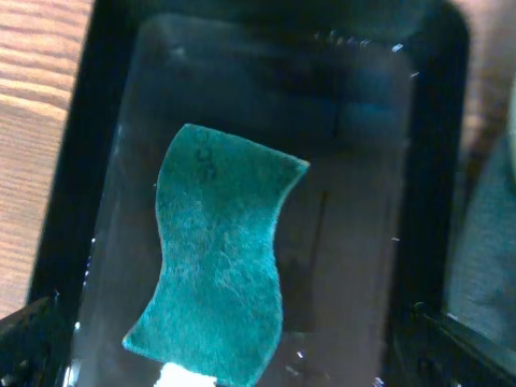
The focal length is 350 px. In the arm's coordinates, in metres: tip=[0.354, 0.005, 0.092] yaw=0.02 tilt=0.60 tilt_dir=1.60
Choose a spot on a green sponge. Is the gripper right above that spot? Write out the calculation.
Green sponge: at (208, 327)
Going straight down, the gripper lands at: (230, 284)
Gap right in the image ≈ -0.010 m
Gap up in the image ≈ -0.020 m
Image right, in the arm's axes = (cos(yaw), sin(yaw)) = (cos(0.02), sin(0.02)) = (1.000, 0.020)
Image up, in the arm's axes = (-sin(yaw), cos(yaw)) = (-0.020, 1.000)
Move = gap right × image right + gap up × image up = -0.010 × (1.000, 0.020) + (-0.020) × (-0.020, 1.000) = (-0.010, -0.020) m
Goal = tip + move = (0.354, 0.005) + (-0.010, -0.020) = (0.344, -0.015) m
Length of the move = √((-0.010)² + (-0.020)²) = 0.022 m
Lined up (within 0.02 m)? 0.022 ≥ 0.02, so no
